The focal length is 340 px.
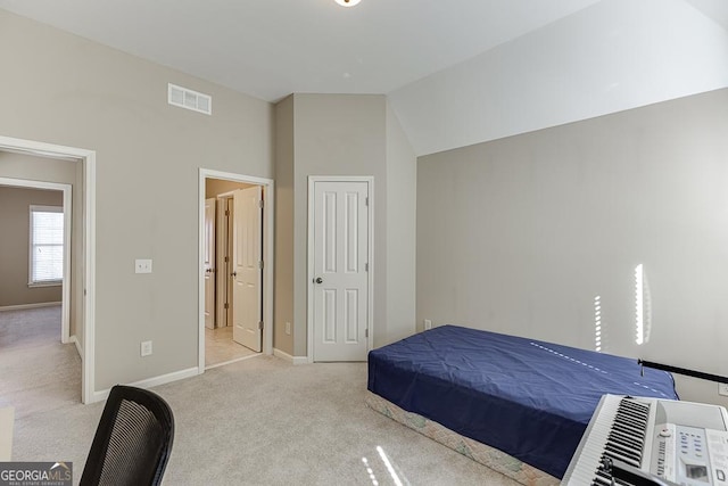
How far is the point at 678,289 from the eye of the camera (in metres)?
2.45

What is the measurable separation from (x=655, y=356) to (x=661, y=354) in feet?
0.13

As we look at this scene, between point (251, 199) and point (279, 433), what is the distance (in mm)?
2649

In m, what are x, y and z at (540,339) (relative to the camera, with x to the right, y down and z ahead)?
(1.61, 0.88, 3.09)

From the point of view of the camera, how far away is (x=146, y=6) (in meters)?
2.35

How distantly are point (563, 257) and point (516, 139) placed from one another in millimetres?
1183

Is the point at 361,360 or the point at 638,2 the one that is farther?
the point at 361,360

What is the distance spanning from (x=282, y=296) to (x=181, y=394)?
52.5 inches

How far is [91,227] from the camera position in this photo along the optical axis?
2.75 meters

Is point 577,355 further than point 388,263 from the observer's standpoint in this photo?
No

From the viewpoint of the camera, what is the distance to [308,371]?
11.3 ft

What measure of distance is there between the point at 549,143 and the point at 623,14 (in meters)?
1.02

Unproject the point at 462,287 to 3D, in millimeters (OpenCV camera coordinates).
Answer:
(1058, 477, 3652)

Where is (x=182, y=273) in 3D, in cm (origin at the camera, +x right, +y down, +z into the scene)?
(-176, 30, 330)

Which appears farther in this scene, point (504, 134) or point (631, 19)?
point (504, 134)

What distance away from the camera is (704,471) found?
0.73m

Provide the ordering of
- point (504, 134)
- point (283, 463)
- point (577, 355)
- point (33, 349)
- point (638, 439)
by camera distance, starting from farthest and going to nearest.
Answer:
point (33, 349)
point (504, 134)
point (577, 355)
point (283, 463)
point (638, 439)

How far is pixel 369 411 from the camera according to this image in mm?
2648

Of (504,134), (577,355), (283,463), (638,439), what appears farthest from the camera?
(504,134)

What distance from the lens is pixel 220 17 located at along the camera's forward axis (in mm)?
2457

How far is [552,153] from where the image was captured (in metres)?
3.04

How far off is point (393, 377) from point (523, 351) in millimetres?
1102

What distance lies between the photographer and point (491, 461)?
1.98 metres
